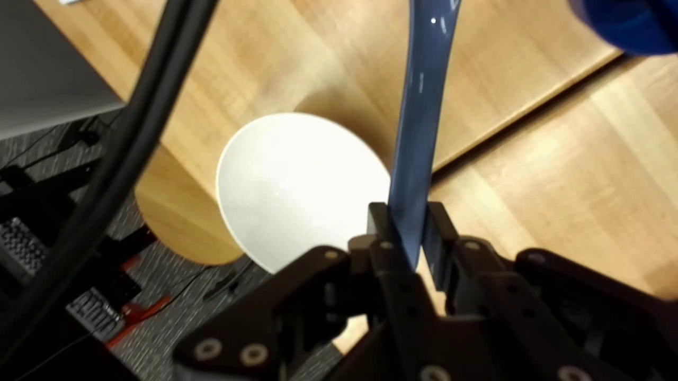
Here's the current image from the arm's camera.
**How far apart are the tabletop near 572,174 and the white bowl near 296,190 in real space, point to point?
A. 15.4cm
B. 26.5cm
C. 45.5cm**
B

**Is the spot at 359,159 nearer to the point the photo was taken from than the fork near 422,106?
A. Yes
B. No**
B

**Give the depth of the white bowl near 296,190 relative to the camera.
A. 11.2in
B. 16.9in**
B

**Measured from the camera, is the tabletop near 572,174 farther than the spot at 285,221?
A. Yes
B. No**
B

